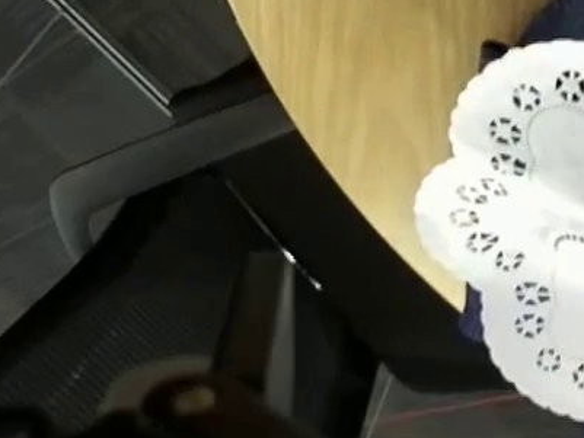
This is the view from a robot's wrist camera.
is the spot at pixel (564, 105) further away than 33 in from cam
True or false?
False.
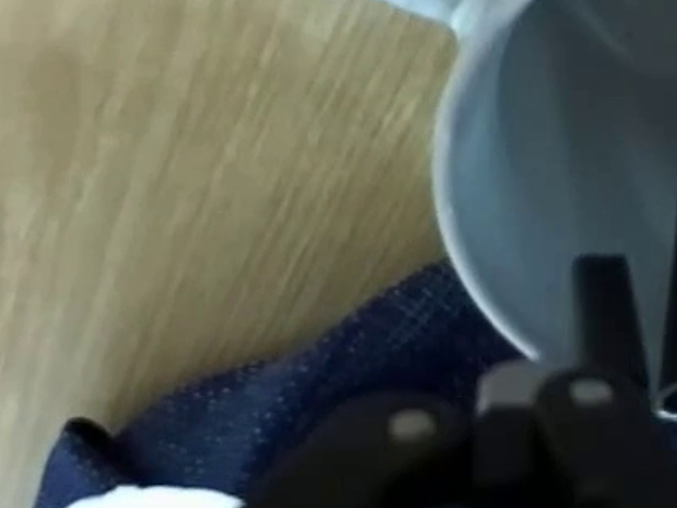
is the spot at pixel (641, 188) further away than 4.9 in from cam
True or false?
True.
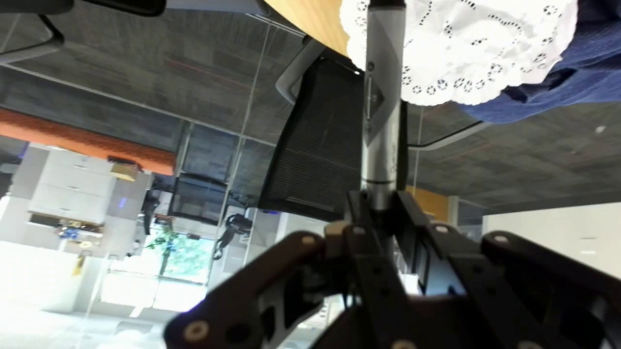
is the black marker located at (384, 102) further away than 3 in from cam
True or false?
True.
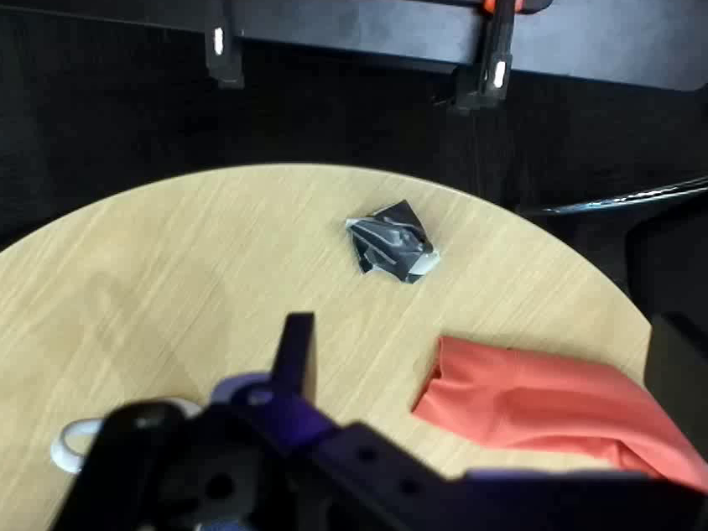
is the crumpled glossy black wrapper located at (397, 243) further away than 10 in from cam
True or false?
True.
